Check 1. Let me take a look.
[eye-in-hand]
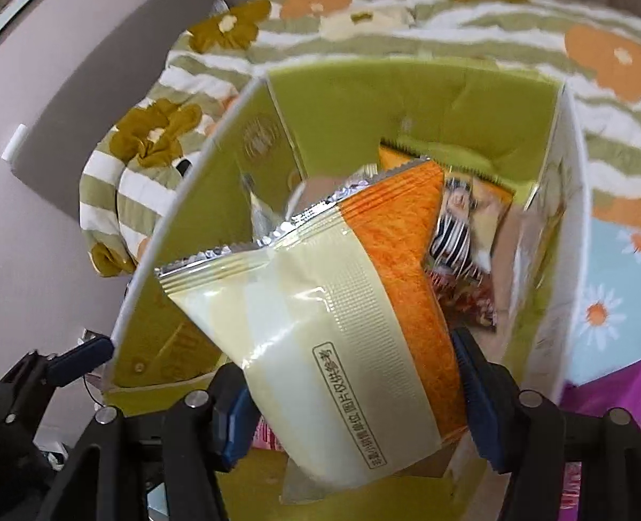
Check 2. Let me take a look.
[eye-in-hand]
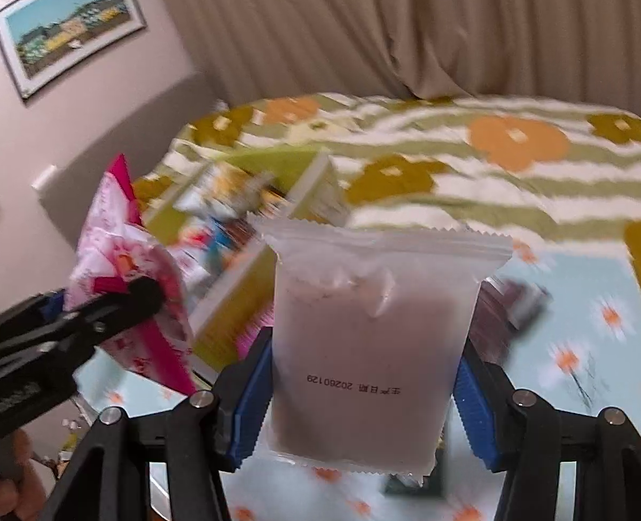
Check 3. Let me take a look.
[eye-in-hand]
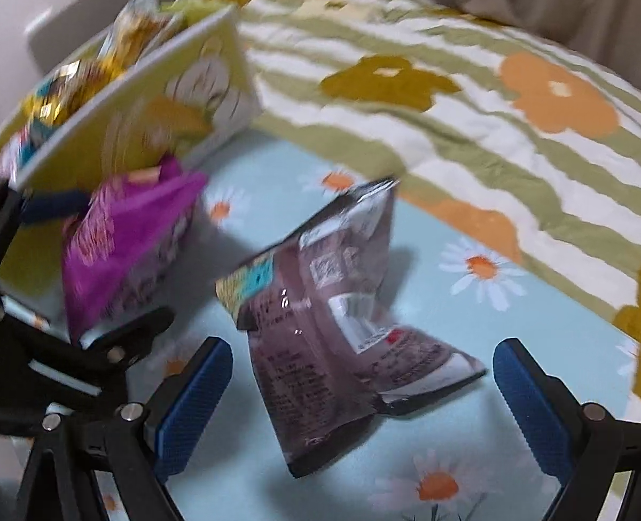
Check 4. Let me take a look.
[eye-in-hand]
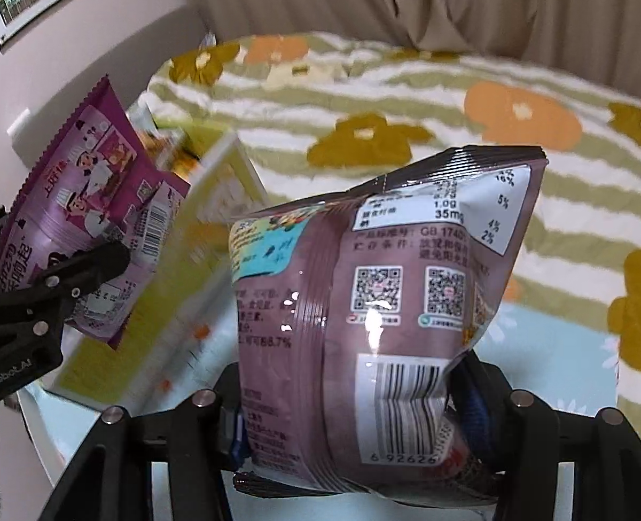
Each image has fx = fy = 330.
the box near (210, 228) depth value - 302 millimeters
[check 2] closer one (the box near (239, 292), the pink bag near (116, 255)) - the pink bag
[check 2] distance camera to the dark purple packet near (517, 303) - 247 millimeters
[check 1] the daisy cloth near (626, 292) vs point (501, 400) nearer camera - point (501, 400)
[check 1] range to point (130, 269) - 847 millimeters
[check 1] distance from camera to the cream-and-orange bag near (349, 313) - 84 millimeters
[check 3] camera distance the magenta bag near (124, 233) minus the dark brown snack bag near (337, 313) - 48 millimeters
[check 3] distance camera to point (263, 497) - 152 millimeters
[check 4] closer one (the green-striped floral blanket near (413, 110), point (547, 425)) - point (547, 425)
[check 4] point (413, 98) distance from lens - 733 millimeters
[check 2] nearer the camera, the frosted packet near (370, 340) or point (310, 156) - the frosted packet near (370, 340)
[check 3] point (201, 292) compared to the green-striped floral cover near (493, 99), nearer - point (201, 292)
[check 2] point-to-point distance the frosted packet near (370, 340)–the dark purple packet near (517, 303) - 215 millimeters
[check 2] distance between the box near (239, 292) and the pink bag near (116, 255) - 175 millimeters
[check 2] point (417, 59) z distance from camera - 1000 millimeters
